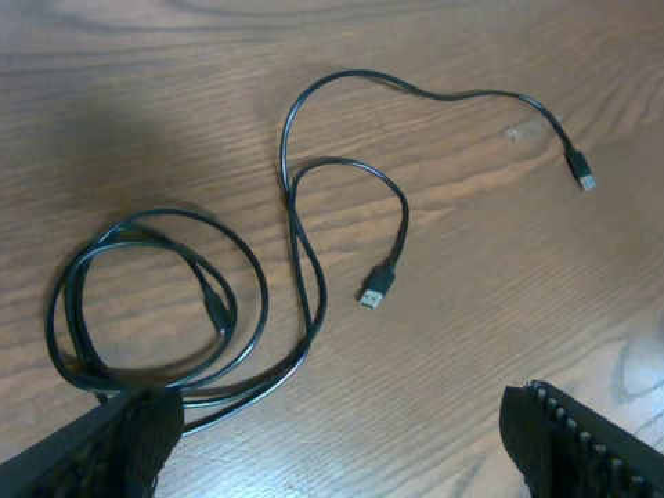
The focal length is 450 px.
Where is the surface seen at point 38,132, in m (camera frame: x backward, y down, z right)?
(-0.295, -0.076, -0.191)

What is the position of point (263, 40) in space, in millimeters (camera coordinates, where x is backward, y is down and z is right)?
(-370, -171, -56)

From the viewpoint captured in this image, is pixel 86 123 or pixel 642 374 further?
pixel 642 374

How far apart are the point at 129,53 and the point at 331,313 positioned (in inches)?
9.45

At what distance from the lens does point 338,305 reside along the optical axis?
329 millimetres

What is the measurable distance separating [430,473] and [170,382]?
191 millimetres

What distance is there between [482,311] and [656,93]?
1.309 feet

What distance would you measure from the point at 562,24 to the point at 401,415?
474 millimetres

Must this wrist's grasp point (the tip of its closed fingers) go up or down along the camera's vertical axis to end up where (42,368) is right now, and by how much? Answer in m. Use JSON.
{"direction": "down", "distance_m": 0.035}

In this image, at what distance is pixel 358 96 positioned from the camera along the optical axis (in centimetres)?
38.6

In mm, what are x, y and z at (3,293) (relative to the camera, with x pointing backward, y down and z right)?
(-265, 26, -191)

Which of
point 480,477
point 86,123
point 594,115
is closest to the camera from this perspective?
point 86,123

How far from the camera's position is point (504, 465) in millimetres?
337

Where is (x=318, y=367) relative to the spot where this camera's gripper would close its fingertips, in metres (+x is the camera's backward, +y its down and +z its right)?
(-0.217, 0.048, -0.011)

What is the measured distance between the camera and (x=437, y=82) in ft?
1.376

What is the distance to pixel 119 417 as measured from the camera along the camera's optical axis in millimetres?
82

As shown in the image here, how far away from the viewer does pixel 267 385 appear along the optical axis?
0.297m

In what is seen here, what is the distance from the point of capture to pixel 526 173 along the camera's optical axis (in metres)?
0.425

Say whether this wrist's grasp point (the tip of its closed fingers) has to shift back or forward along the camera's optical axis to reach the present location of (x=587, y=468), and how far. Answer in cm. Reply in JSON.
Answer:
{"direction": "back", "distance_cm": 2.1}

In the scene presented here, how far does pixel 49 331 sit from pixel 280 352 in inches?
5.43

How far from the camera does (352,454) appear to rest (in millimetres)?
304

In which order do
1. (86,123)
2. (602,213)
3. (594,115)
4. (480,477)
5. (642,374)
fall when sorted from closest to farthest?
(86,123) → (480,477) → (642,374) → (602,213) → (594,115)

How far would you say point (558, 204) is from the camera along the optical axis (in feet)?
1.403

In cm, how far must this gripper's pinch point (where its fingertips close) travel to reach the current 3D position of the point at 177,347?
21.8

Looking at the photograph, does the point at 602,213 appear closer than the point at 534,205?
No

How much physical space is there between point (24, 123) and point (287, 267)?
0.637 feet

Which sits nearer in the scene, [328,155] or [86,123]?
[86,123]
